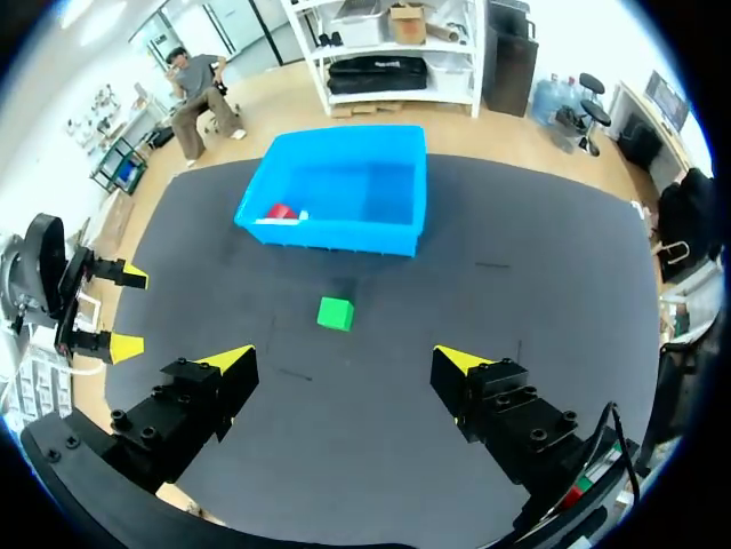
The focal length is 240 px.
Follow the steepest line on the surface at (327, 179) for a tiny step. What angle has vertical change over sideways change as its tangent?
2°
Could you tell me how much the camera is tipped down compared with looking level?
68°
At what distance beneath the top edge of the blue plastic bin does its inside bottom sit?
6.9 centimetres
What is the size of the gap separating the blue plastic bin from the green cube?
6.1 centimetres
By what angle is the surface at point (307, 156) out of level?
84°
